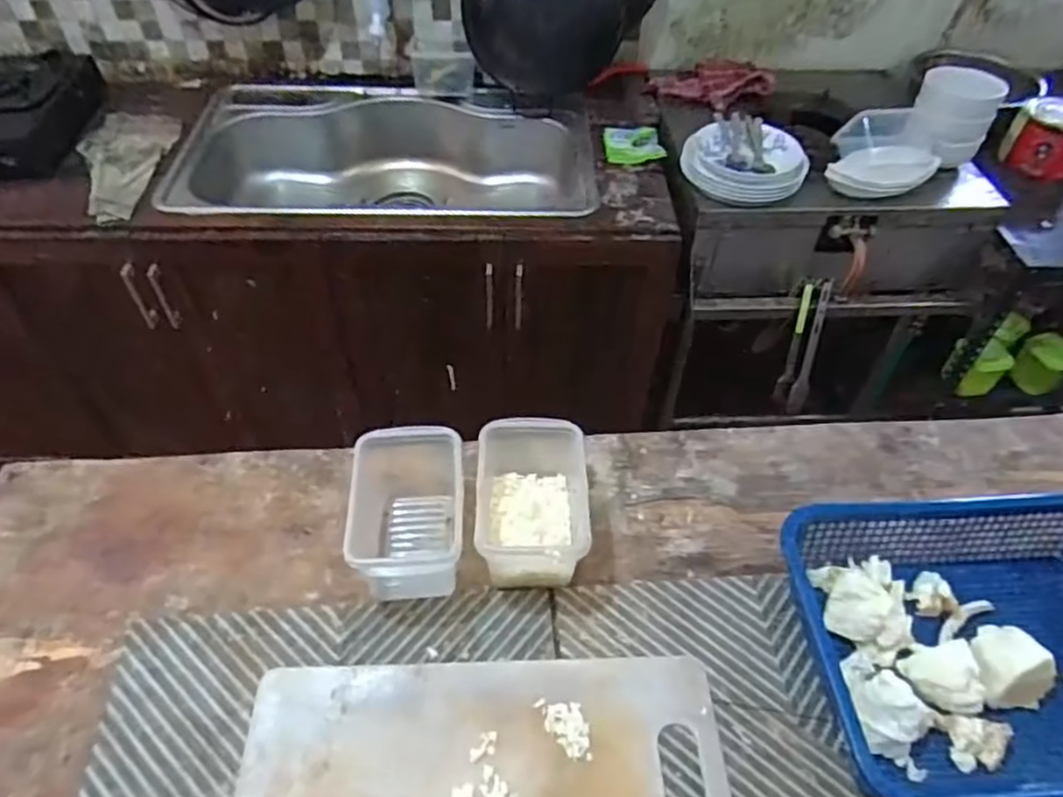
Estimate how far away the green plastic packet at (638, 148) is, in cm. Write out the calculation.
Edges: (604, 152), (666, 151)
Actual span ≈ 12.8 cm
Apparent span = √((666 - 604)² + (152 - 151)²) = 62 px
Focal length ≈ 700 px
Distance = focal length · actual span / apparent span = 700 · 12.8 / 62 = 144.5 cm
